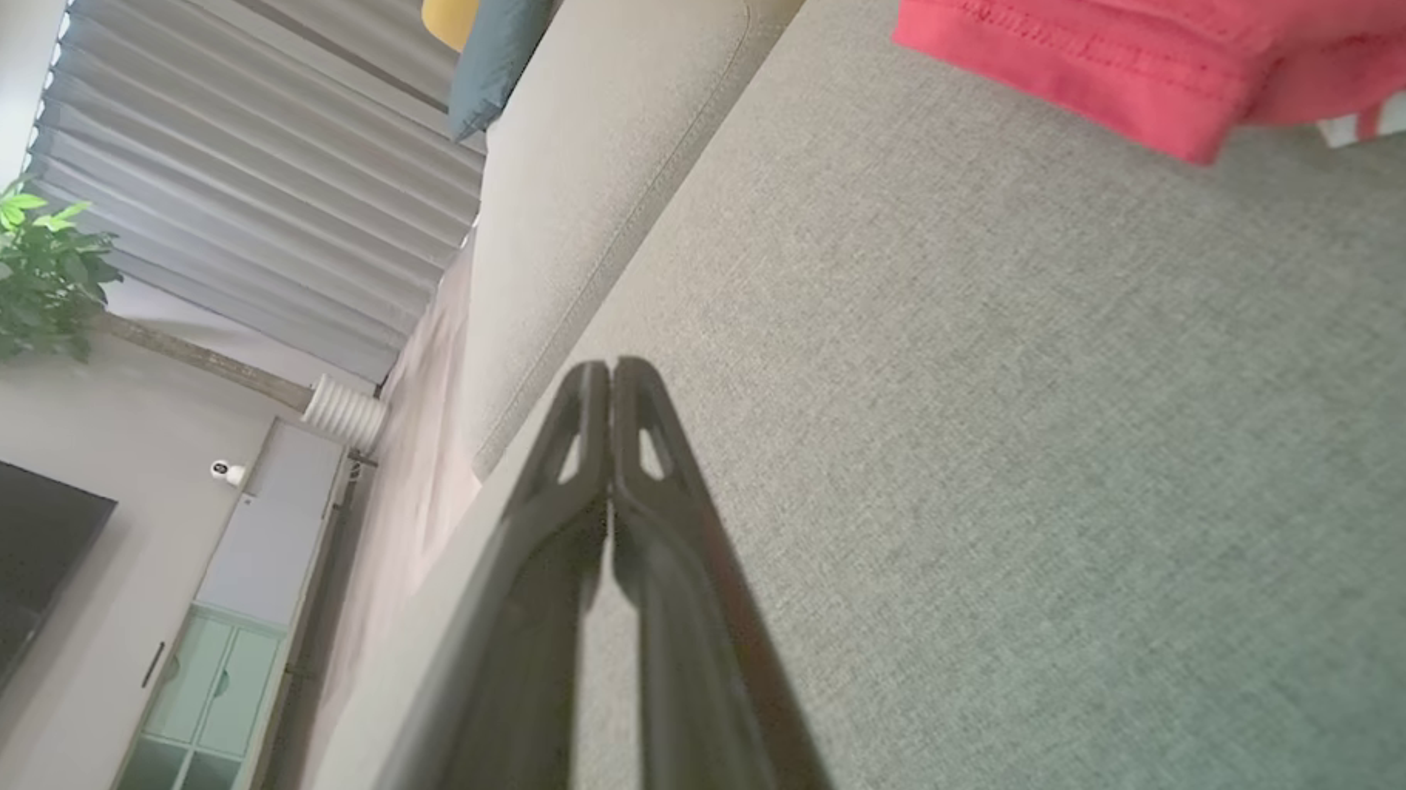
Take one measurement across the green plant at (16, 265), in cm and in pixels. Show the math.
Physical span ≈ 67.9 cm
Edges: (3, 193), (33, 350)
Span in pixels = √((33 − 3)² + (350 − 193)²) = 160 px
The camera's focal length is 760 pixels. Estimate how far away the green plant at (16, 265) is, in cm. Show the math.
Depth = focal length × physical span ÷ span in pixels = 760 × 67.9 ÷ 160 = 322.5 cm
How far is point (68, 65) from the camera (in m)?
3.516
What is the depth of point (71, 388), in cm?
323.4
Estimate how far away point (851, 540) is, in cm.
20.6
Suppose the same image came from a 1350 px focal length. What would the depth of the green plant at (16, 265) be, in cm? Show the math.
Depth = focal length × physical span ÷ span in pixels = 1350 × 67.9 ÷ 160 = 572.9 cm
